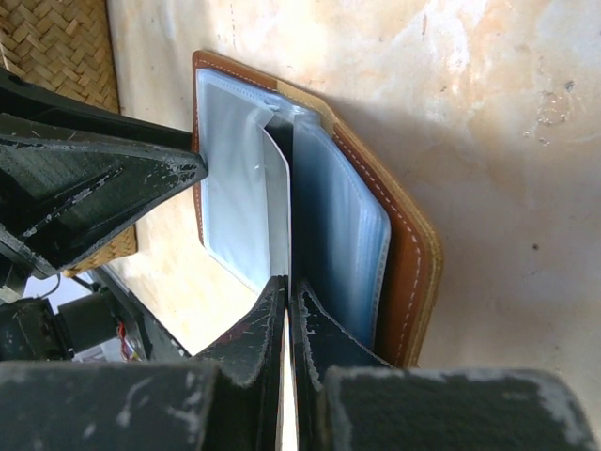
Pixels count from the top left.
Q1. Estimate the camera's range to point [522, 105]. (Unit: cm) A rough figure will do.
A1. 9 cm

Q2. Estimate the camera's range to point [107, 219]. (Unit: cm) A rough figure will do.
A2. 18 cm

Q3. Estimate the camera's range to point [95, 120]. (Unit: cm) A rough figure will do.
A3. 18 cm

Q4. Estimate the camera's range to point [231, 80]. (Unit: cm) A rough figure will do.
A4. 16 cm

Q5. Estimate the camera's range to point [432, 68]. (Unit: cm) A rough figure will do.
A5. 10 cm

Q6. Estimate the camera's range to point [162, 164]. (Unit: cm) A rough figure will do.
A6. 17 cm

